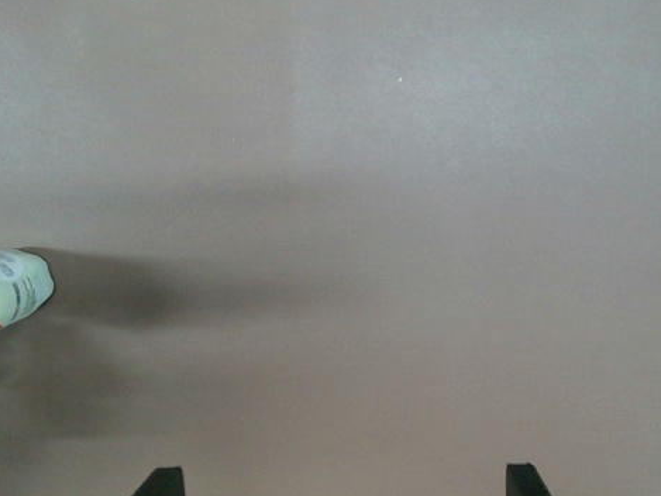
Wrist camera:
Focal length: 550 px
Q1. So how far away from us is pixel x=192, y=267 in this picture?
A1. 61.3 centimetres

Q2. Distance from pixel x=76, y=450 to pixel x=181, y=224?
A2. 30.9 centimetres

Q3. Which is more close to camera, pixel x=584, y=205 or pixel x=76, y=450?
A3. pixel x=584, y=205

